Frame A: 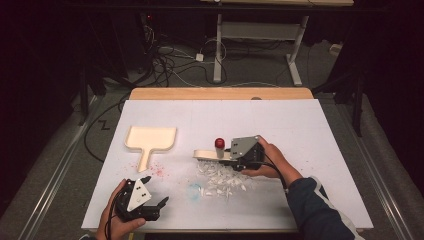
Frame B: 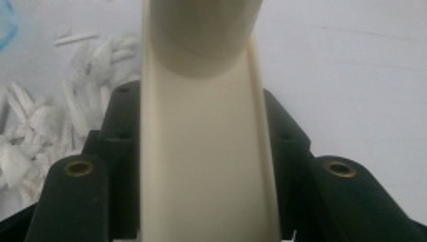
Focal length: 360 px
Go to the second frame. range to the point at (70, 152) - 6.2 inches
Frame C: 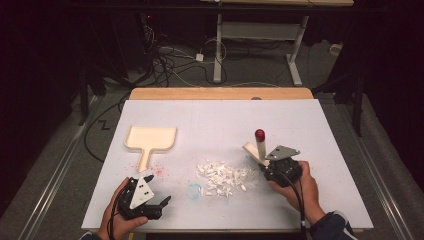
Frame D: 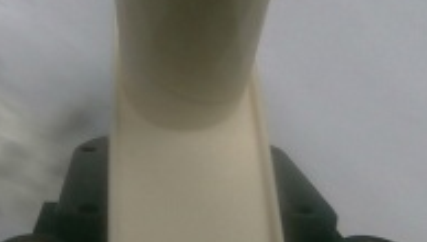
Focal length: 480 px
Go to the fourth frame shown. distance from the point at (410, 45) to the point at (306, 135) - 3.2 inches
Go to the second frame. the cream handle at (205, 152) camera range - 3.1 inches
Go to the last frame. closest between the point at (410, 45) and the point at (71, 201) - The point at (71, 201)
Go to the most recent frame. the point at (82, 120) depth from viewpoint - 6.6 inches
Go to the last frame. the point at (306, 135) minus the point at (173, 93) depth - 4.3 inches
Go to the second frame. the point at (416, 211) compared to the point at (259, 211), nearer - The point at (259, 211)
